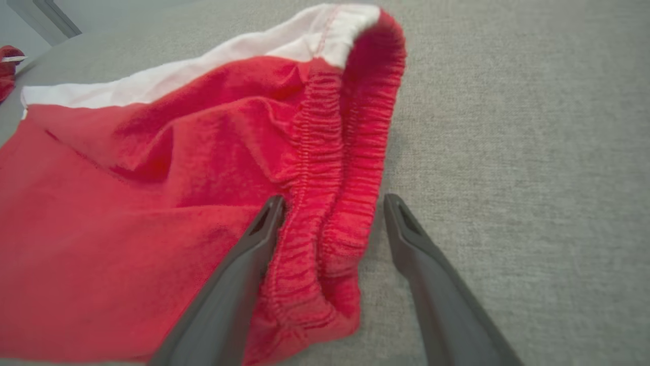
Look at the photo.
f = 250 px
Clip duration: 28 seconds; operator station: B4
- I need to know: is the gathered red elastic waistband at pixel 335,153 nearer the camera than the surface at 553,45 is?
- Yes
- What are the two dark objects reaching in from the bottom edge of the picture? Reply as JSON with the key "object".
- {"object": "gripper fingers"}
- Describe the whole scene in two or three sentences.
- A red piece of clothing with a white strip and a gathered elastic edge lies on a grey, fabric-like surface. Two dark gripper fingers reach in from the bottom, on either side of the gathered edge. A bit of another red item shows at the far left.
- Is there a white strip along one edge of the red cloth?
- Yes, a white strip runs along its upper edge.
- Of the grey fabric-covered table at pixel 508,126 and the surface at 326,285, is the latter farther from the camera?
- No
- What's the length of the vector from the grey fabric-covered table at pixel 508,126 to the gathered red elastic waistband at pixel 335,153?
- About 8.5cm
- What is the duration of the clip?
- 28 seconds
